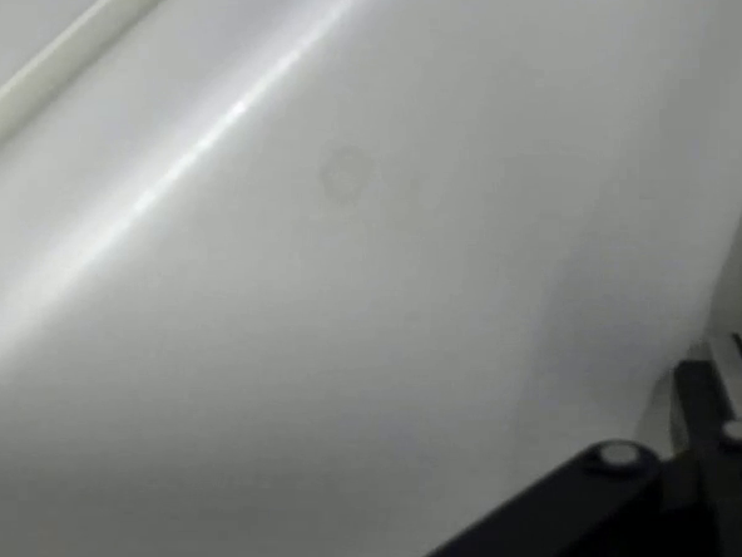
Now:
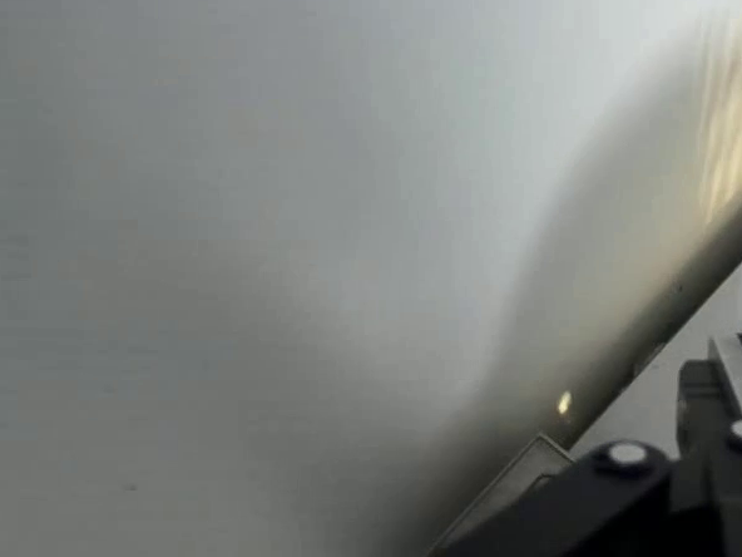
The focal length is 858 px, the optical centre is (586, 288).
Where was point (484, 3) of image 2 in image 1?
out of view
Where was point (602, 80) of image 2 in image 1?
out of view
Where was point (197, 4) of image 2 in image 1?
out of view
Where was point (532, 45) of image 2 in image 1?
out of view
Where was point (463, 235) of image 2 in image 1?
out of view
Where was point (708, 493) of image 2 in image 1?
on the gripper
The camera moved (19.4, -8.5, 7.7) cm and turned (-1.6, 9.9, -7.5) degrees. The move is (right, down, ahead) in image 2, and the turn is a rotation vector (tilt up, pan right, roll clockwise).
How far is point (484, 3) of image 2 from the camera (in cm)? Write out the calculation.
Match in image 1: out of view, so can't triangulate
Estimated depth ≈ 20.5 cm
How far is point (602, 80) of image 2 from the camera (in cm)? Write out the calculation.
Match in image 1: out of view, so can't triangulate
Estimated depth ≈ 25.4 cm
